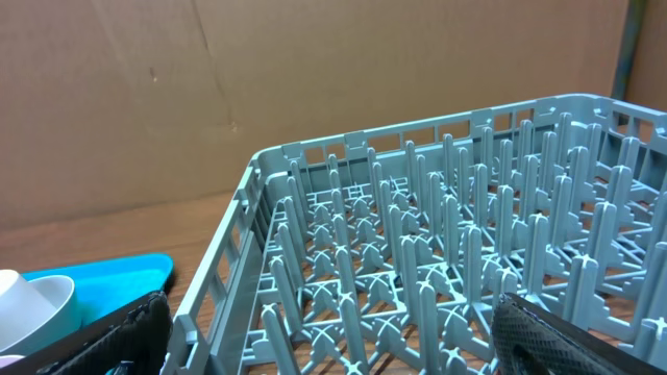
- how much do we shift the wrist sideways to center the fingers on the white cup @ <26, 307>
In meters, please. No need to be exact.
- left: 0.30 meters
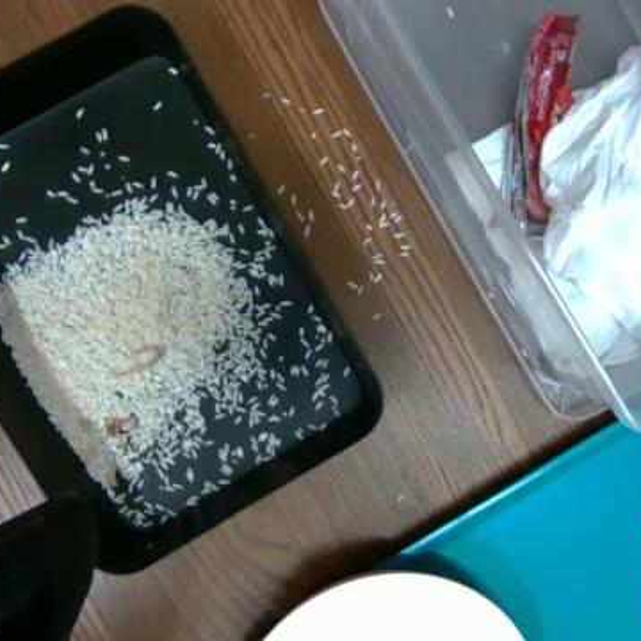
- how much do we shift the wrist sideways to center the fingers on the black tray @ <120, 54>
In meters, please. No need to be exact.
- left: 0.15 meters
